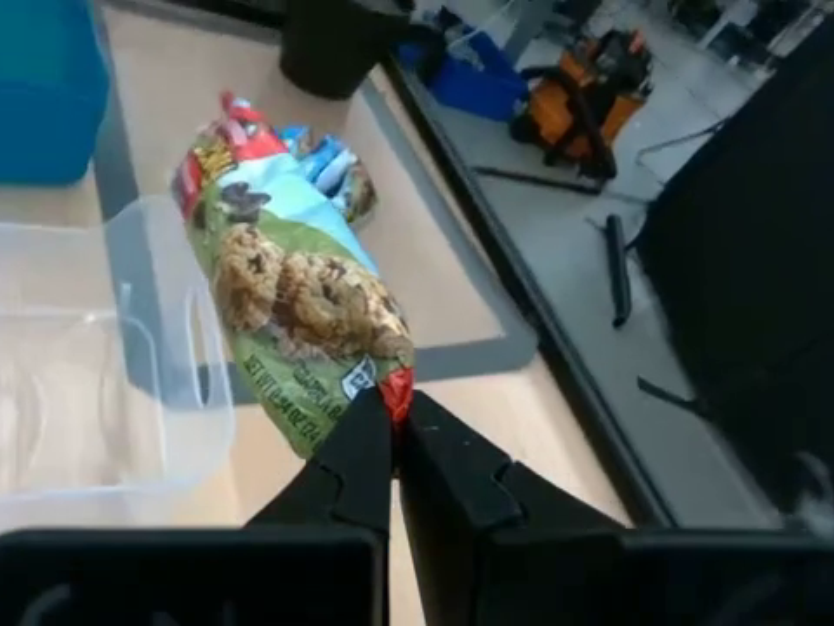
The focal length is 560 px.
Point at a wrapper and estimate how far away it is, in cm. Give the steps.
Pixel: (308, 306)
Endpoints: (219, 313), (351, 235)
Size in pixels = √((351 − 219)² + (313 − 235)²) = 153 px
Real size ≈ 3.2 cm
Distance = focal length × real size ÷ size in pixels = 560 × 3.2 ÷ 153 = 11.7 cm
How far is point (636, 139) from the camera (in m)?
2.916
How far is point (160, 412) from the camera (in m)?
0.275
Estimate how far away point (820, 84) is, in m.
1.686
